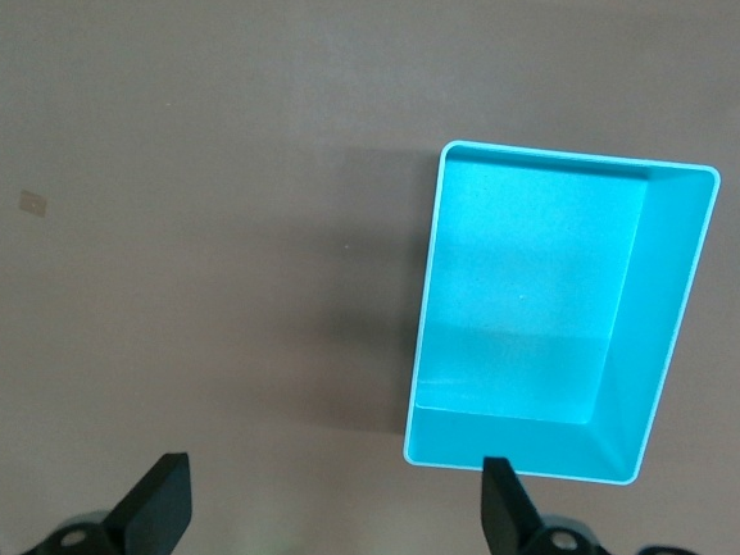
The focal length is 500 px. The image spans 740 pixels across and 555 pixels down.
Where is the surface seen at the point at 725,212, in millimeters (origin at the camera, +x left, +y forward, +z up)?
(-379, 524, 70)

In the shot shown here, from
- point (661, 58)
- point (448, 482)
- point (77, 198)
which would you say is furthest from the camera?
point (448, 482)

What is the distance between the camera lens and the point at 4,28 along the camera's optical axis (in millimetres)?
511

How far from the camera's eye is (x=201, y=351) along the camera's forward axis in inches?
23.16

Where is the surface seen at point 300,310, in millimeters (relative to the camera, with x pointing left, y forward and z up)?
(79, 571, -39)

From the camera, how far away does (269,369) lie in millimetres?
590

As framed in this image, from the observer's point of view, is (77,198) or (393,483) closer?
(77,198)

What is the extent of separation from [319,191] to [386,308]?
14.9cm

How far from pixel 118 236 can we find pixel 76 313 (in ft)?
0.37

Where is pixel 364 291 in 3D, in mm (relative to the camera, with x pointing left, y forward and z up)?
(6, 562, -16)

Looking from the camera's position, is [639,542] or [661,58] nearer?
[661,58]

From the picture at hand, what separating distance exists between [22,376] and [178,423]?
20.0 centimetres

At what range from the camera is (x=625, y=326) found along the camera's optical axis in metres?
0.54

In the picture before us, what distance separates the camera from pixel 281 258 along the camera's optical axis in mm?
557

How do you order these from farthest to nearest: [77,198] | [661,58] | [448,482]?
[448,482], [77,198], [661,58]

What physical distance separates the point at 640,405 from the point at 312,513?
41.7 centimetres

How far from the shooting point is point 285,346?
582 mm

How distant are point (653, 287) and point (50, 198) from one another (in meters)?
0.65

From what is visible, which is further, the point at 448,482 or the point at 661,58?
the point at 448,482

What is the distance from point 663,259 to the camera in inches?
18.83

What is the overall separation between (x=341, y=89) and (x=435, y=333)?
0.28 meters

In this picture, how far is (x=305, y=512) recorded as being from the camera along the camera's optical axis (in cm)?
63.6

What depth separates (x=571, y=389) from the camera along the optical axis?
1.898 ft
